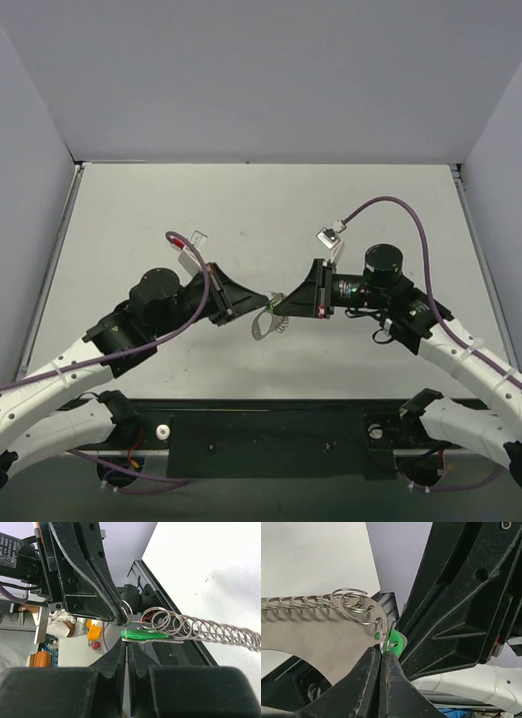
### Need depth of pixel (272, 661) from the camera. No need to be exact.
Approximately 44 centimetres

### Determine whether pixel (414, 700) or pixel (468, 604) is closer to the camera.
Pixel (414, 700)

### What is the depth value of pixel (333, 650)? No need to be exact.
Approximately 17 centimetres

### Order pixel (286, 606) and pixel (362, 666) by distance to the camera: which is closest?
Pixel (362, 666)

